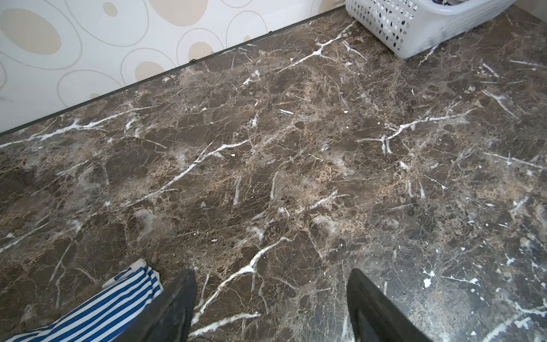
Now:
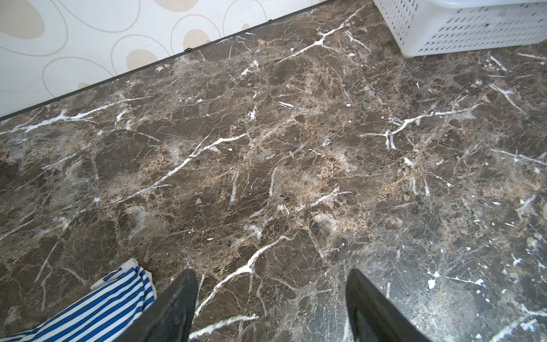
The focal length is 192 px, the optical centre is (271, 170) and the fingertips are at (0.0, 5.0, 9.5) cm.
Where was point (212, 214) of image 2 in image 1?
[216, 216]
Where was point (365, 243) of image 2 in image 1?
[362, 244]
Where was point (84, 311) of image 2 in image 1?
[96, 308]
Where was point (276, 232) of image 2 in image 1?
[277, 234]
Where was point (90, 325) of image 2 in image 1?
[102, 321]
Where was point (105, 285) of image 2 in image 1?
[115, 284]
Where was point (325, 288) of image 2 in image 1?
[324, 287]
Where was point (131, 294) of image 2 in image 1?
[140, 292]
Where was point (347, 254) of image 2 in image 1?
[345, 254]
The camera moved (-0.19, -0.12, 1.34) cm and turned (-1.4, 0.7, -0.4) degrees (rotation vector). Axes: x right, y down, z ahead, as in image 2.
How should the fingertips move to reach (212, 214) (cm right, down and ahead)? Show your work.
In image 1: (216, 216)
Lens distortion: small
Corrected for the turn = (216, 216) rotated by (1.4, -0.7, 0.4) degrees = (213, 211)
Parallax in y = 211 - 214 = -3 px, too small to triangulate
Estimated depth ≈ 25.1 cm
Right of the camera ≈ -7.7 cm
Down from the camera ≈ 5.4 cm
From the fingertips = (right, down, depth) - fingertips = (-7.7, 5.4, 25.1) - (0.0, 5.0, 9.5) = (-7.7, 0.4, 15.6) cm
Would the fingertips close on that exact spot? no
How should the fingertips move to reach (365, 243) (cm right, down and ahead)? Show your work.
In image 1: (362, 244)
Lens distortion: small
Corrected for the turn = (362, 244) rotated by (1.4, -0.7, 0.4) degrees = (358, 239)
Parallax in x = 358 - 365 = -7 px, too small to triangulate
Estimated depth ≈ 23.8 cm
Right of the camera ≈ 11.7 cm
Down from the camera ≈ 8.5 cm
From the fingertips = (right, down, depth) - fingertips = (11.7, 8.5, 23.8) - (0.0, 5.0, 9.5) = (11.7, 3.5, 14.3) cm
Would the fingertips close on that exact spot? no
